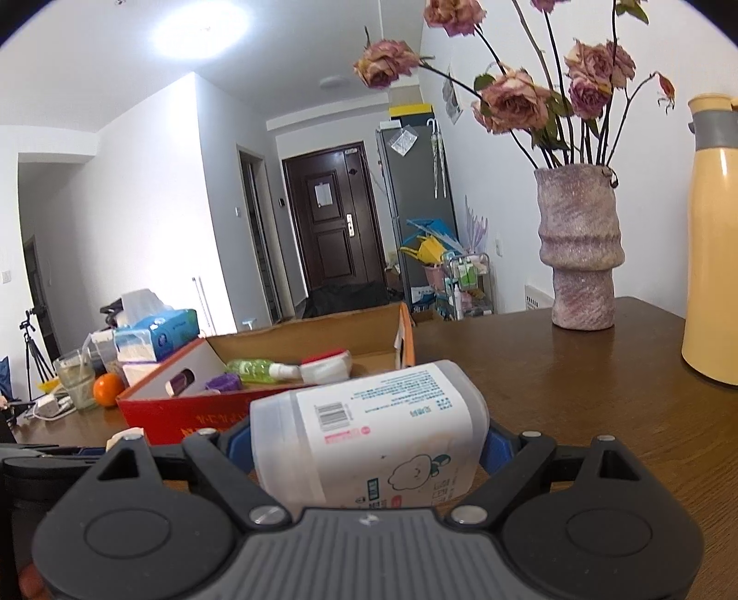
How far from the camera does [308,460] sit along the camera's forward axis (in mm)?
93

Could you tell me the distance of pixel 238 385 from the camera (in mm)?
454

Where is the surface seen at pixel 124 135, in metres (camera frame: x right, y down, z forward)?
(-2.389, -1.925, 2.272)

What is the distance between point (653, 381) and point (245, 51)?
338.1 cm

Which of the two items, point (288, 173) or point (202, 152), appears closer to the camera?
point (202, 152)

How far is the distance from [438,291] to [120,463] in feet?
8.585

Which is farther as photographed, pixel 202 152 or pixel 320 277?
pixel 320 277

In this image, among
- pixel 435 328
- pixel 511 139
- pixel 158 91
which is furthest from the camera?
pixel 158 91

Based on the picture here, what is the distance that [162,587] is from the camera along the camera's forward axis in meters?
0.032

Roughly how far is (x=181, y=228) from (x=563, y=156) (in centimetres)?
294.8

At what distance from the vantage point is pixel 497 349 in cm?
44.9

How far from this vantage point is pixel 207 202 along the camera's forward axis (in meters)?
2.472

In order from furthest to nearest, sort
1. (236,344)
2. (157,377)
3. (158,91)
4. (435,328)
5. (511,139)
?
1. (158,91)
2. (511,139)
3. (435,328)
4. (236,344)
5. (157,377)

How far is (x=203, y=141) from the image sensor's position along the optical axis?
2400mm

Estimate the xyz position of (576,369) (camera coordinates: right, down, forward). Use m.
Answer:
(0.240, 0.042, 0.349)

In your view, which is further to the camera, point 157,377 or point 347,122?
point 347,122

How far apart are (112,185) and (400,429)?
3742 mm

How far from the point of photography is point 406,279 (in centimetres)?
309.2

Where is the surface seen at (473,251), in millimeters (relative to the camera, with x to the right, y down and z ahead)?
(731, -583, 2316)

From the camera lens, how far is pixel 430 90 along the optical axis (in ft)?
8.248

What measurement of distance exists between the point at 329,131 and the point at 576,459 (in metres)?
5.002

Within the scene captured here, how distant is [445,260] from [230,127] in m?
2.674

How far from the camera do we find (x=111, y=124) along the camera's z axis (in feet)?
7.329
